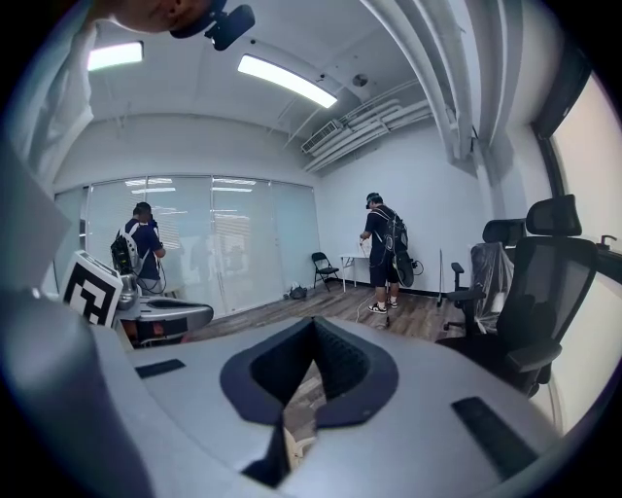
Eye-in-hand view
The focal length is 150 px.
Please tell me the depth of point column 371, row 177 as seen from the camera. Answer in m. 2.45 meters.
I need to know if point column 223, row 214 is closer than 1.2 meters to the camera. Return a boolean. False
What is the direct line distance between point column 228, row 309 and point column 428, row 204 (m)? 3.61 meters.
